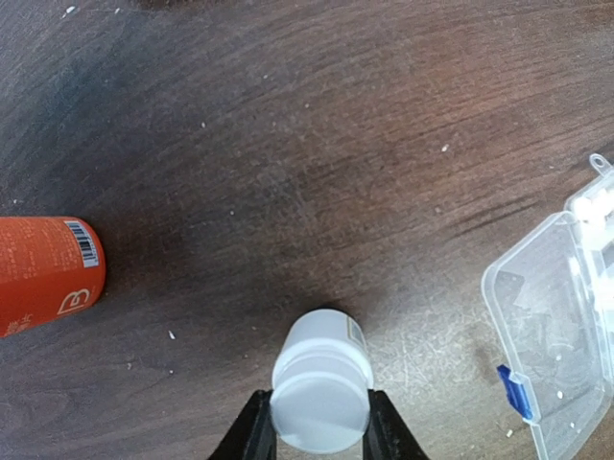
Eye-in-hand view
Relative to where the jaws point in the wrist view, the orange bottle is 1.3 inches up.
